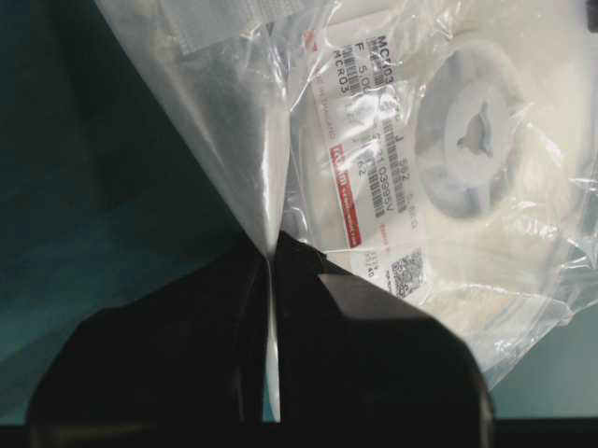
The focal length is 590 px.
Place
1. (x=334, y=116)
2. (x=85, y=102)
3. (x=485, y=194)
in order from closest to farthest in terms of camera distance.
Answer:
(x=85, y=102), (x=334, y=116), (x=485, y=194)

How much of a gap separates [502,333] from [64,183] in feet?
0.585

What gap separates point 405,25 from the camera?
177 mm

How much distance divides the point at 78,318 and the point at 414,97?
115 millimetres

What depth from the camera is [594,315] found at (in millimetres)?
295

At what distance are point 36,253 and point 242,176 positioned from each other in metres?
0.056

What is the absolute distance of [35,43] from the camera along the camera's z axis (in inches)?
4.72

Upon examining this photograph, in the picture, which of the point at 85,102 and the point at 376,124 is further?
the point at 376,124

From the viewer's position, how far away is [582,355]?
0.295m

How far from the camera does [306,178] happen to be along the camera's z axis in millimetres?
169

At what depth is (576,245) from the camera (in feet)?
0.833

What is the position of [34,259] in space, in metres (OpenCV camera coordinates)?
(-0.055, 0.009, 0.128)

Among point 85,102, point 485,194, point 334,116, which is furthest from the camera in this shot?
point 485,194

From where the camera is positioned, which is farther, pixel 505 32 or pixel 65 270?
pixel 505 32

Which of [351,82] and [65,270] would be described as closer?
[65,270]

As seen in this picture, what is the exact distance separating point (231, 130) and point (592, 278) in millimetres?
196

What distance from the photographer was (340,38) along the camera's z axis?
16.7cm

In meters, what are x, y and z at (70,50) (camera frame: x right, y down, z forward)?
(-0.046, -0.036, 0.124)

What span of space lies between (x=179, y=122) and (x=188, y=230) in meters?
0.029

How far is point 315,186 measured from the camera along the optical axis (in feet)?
0.560

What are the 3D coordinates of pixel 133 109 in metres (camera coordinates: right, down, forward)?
(-0.035, -0.025, 0.135)

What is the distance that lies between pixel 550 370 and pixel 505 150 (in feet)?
0.415

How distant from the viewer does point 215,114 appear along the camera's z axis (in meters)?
0.157
